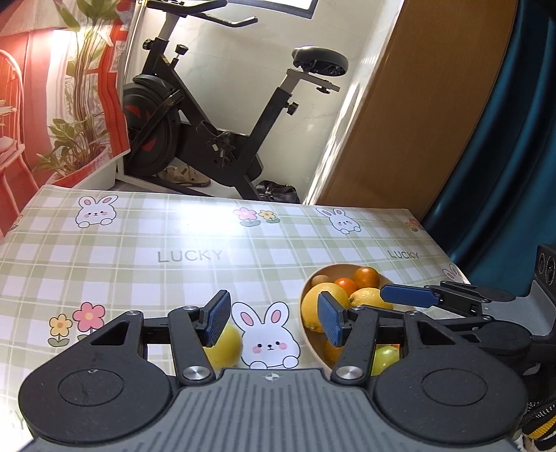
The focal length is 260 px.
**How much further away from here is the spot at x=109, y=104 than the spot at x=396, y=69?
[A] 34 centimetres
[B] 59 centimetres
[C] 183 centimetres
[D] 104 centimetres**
[A]

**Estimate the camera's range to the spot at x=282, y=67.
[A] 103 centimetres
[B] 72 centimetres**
[A]

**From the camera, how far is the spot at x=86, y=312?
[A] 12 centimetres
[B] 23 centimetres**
[B]

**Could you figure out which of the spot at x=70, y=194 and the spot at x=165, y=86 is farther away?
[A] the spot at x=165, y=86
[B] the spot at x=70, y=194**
[A]

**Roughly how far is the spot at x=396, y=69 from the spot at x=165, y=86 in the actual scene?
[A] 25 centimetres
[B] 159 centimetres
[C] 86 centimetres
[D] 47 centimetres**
[C]

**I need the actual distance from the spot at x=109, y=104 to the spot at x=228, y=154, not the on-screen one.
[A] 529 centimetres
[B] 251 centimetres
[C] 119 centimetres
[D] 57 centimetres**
[D]

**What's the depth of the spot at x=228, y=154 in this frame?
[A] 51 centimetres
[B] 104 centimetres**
[B]

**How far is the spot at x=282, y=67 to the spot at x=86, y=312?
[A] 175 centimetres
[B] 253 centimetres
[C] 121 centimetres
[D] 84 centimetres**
[C]

